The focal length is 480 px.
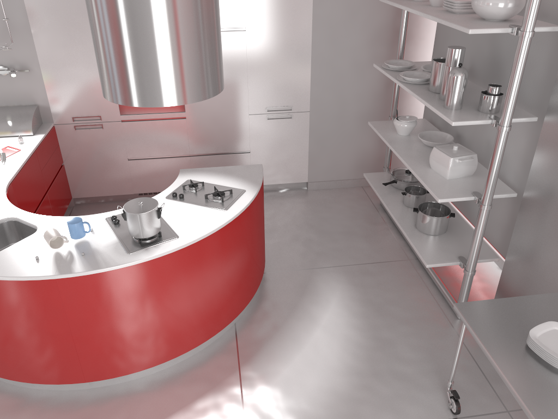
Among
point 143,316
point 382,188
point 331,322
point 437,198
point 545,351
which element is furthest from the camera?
point 382,188

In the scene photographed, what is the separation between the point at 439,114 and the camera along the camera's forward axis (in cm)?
296

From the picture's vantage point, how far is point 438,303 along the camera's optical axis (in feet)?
11.8

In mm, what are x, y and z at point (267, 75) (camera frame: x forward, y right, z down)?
(4517, -104, -1250)

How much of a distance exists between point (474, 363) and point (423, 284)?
31.8 inches

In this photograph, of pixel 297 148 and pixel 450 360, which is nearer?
pixel 450 360

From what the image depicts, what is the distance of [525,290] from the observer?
10.1 feet

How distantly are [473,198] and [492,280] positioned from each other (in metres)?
1.07

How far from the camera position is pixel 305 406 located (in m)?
2.81

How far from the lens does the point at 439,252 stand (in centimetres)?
343

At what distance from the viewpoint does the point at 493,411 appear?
278cm

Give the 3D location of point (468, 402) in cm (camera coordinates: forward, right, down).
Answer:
(283, 111, 113)

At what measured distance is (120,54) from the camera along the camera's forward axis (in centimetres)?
225

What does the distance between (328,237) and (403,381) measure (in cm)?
165

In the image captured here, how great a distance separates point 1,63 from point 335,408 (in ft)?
12.6

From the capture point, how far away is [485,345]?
7.54 ft

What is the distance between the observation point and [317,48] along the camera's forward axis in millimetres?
4462

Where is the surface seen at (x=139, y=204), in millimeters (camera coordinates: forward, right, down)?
(2669, -772, -26)

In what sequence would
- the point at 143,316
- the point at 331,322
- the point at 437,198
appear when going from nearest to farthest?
the point at 143,316 → the point at 437,198 → the point at 331,322

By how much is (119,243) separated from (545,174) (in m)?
2.47

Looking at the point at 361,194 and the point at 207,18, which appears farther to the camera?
the point at 361,194

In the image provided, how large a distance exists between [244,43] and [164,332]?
2.69 meters

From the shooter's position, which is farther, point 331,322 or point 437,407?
point 331,322
